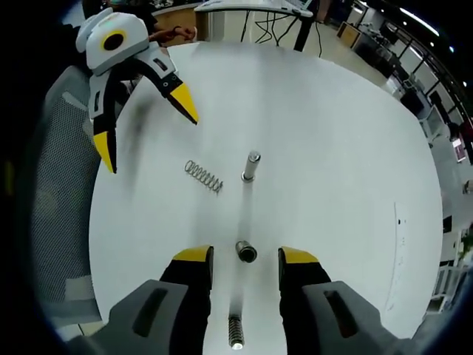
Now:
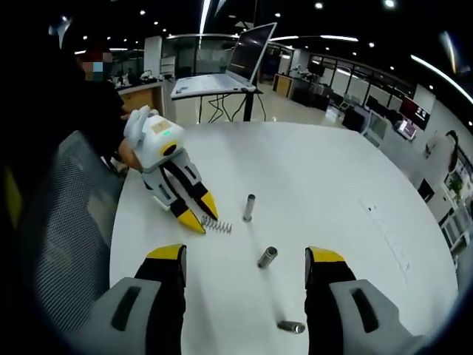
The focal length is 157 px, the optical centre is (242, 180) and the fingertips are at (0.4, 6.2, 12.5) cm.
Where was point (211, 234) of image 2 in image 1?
[193, 186]
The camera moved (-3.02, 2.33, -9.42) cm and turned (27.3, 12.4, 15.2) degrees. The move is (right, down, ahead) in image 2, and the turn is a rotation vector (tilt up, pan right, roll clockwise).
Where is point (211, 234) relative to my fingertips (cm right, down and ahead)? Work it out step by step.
Match in image 1: (193, 186)
Lens distortion: small
With the camera's turn undone = (193, 186) rotated by (-27.3, -12.4, -15.2) degrees = (155, 297)
Parallax in y = 297 - 234 = 63 px
Pixels from centre = 297 - 180 = 117 px
Depth = (focal length * move down - pixels from centre * move ahead) / parallax = (157 * 2.33 - 117 * (-9.42)) / 63 = (365.81 - (-1102.14)) / 63 = 1467.95 / 63 = 23.3 cm
Right of the camera ≈ -5.0 cm
Down from the camera ≈ 8.4 cm
Offset = (right, down, depth) - fingertips = (-5.0, 8.4, 23.3) - (0.4, 6.2, 12.5) = (-5.4, 2.2, 10.8) cm
Would the fingertips close on that exact spot? no
